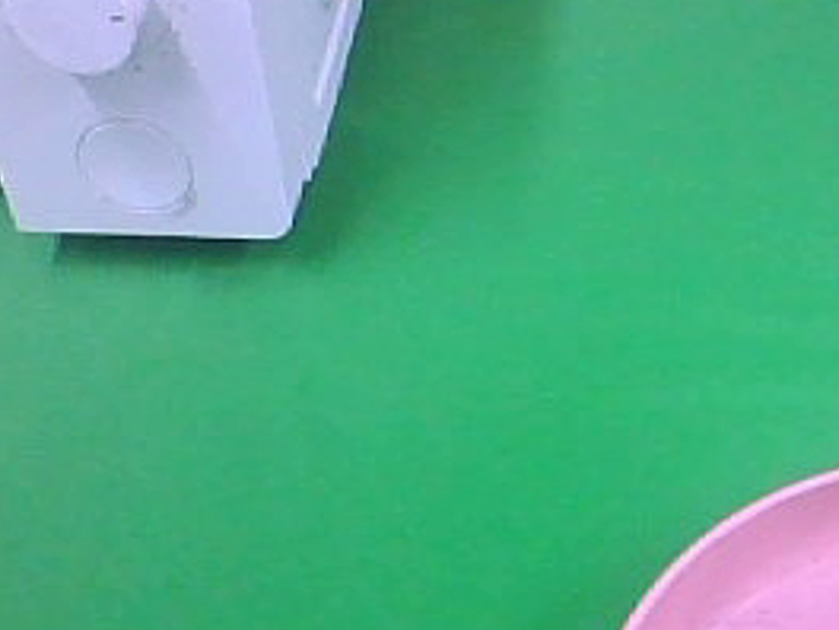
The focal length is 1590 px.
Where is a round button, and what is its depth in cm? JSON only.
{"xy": [128, 157], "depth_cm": 49.7}
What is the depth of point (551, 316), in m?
0.51
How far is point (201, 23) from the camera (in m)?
0.46
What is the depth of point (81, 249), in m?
0.53
